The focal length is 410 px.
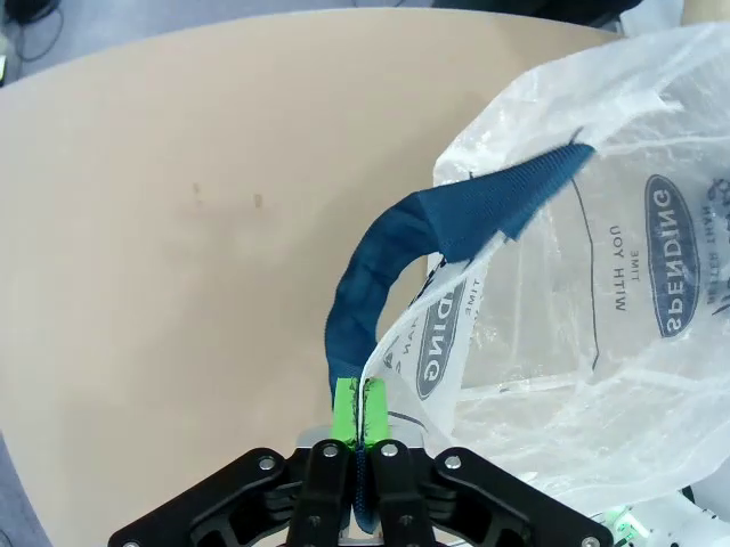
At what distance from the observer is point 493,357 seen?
0.378m

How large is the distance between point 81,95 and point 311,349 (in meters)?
0.355

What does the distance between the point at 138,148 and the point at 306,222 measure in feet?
0.592

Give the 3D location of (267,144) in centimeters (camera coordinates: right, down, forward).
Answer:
(-8.9, -12.3, 35.7)

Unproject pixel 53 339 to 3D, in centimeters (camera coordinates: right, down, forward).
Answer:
(-32.2, 6.2, 33.8)

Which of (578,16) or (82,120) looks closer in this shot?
(82,120)

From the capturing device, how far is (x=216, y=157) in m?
0.351

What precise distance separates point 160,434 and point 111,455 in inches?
2.85

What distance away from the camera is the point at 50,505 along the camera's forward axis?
0.348 meters

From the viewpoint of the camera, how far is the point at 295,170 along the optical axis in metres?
0.362

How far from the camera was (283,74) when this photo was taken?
35.3 cm

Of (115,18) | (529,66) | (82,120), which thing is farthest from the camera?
(115,18)

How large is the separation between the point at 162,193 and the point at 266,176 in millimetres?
100

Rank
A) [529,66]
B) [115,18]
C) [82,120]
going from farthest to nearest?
[115,18], [529,66], [82,120]

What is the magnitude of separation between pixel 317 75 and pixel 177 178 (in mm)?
162

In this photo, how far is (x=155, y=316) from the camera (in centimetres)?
35.3

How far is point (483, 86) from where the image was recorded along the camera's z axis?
1.240ft

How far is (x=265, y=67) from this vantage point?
350mm

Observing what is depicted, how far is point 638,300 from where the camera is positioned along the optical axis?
31.6cm

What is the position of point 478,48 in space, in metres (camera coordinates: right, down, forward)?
(0.118, -0.241, 0.374)

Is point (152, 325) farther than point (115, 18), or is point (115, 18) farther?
point (115, 18)

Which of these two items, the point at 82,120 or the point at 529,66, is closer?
the point at 82,120

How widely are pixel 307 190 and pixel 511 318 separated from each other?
0.226m
